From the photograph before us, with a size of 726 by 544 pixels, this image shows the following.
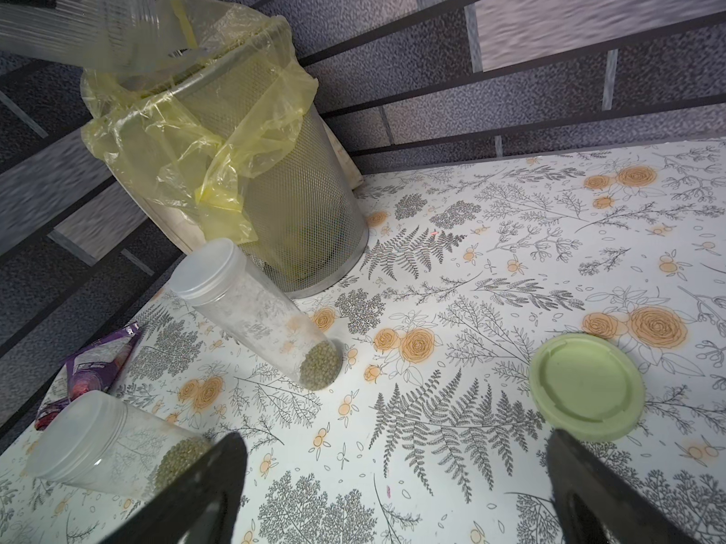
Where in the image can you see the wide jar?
[60,33]

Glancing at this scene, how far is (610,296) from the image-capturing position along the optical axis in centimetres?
27.2

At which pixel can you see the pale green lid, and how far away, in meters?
(586, 386), 0.230 meters

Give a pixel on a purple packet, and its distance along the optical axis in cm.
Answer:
(89, 372), 51.1 cm

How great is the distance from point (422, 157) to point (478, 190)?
7.32 inches

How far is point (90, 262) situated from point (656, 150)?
0.954 meters

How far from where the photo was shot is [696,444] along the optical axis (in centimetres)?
18.6

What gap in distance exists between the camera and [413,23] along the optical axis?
45.5cm

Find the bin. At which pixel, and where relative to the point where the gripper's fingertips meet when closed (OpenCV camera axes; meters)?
(291, 188), offset (-0.089, -0.140, 0.266)

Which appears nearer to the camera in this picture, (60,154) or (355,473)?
(355,473)

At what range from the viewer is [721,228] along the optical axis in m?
0.265

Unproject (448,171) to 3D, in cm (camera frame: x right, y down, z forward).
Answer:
(15.3, -16.4, 52.2)

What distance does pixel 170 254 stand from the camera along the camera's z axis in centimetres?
75.9

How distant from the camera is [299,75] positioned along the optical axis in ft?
1.076

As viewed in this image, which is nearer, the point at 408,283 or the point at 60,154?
the point at 408,283

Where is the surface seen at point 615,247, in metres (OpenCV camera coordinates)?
(0.271, -0.025, 0.301)

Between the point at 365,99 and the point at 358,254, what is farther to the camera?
the point at 365,99

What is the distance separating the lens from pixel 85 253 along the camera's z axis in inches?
25.01

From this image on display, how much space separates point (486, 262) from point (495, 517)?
23.9 centimetres

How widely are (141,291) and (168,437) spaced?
0.504m

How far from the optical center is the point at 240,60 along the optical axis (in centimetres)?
28.3
